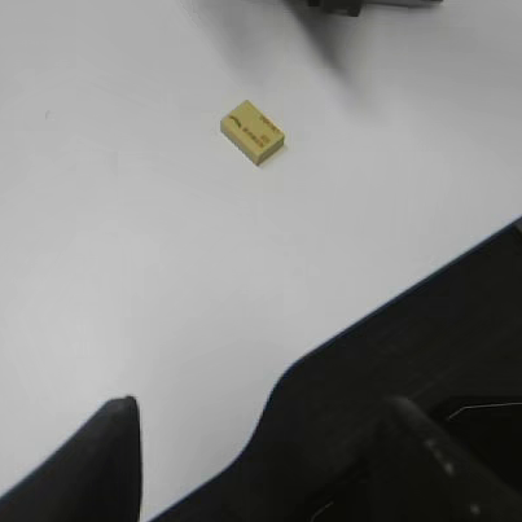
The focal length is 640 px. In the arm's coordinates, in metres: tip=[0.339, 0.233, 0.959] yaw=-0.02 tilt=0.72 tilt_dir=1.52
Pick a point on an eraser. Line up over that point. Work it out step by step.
Eraser: pixel (246, 127)
Going straight down, the gripper lands at: (231, 501)
Offset right in the image ≈ 0.002 m
Offset up in the image ≈ 0.188 m
Image right, in the arm's axes = (cos(yaw), sin(yaw)) = (cos(-0.02), sin(-0.02)) = (1.000, -0.020)
Image up, in the arm's axes = (-sin(yaw), cos(yaw)) = (0.020, 1.000)
Move = offset right × image right + offset up × image up = 0.002 × (1.000, -0.020) + 0.188 × (0.020, 1.000) = (0.006, 0.188) m
New position = tip + move = (0.339, 0.233) + (0.006, 0.188) = (0.345, 0.421) m
Distance to move = √(0.006² + 0.188²) = 0.188 m
Lined up before moving (within 0.02 m)? 0.188 ≥ 0.02, so no
